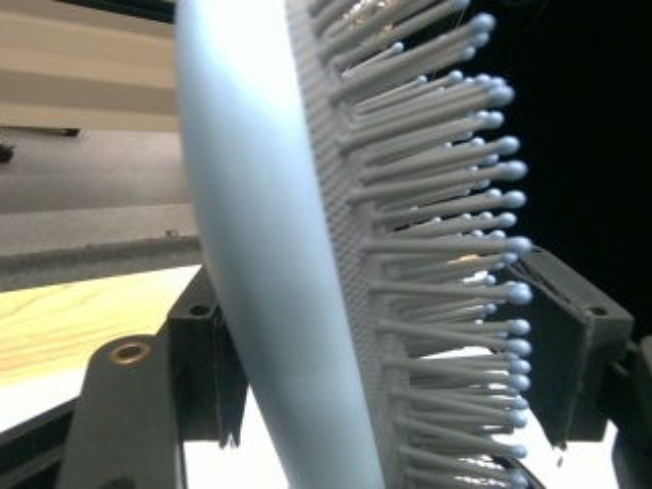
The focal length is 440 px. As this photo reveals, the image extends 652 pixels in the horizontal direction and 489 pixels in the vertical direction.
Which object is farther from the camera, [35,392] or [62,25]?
[62,25]

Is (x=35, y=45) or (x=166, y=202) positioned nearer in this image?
(x=35, y=45)

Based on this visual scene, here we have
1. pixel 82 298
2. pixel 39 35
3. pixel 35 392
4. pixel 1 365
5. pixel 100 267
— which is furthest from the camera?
pixel 100 267

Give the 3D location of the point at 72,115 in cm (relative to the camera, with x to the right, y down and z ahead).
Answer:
(-65.2, -33.3, 113.4)

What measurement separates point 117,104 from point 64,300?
41.11 inches

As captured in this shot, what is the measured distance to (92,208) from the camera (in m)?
1.41

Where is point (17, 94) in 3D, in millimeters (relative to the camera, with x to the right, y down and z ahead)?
(-730, -354, 1043)

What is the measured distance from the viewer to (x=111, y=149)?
176.9 cm

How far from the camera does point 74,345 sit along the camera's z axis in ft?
0.87

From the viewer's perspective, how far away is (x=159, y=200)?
1564 mm

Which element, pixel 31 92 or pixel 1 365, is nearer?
pixel 1 365

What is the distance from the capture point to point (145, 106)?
1219 mm

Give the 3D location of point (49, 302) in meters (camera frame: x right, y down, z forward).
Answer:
(-0.182, 0.038, 0.290)

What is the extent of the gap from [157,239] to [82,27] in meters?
0.61

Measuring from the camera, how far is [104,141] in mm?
1819

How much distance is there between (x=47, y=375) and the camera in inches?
8.96

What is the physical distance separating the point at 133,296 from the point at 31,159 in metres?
1.56

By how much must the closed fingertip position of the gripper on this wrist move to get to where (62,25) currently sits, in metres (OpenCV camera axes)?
(-0.609, -0.505, 0.887)

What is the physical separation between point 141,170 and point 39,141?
1.264 feet

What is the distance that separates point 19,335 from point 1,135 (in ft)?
5.50

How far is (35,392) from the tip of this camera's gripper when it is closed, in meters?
0.20

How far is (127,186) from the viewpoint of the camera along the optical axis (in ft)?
5.18

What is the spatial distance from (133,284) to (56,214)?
3.999 ft

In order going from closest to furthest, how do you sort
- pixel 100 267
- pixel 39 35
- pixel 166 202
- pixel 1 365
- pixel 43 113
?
pixel 1 365
pixel 39 35
pixel 43 113
pixel 100 267
pixel 166 202

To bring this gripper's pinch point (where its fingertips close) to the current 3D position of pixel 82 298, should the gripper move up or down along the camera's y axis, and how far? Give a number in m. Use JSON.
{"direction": "down", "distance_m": 0.029}

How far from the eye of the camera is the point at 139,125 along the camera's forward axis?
4.079 feet
